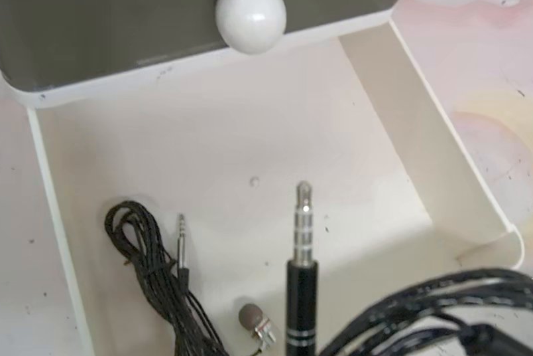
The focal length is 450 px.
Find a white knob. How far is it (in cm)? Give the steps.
Pixel: (248, 7)
Edges: (215, 14), (286, 14)
Size in the image = 286 − 215 = 71 px
Real size ≈ 2.7 cm
Depth = focal length × real size / size in the image = 450 × 2.7 / 71 = 17.1 cm
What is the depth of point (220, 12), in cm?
17.6
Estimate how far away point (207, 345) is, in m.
0.207
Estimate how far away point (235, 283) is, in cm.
23.5
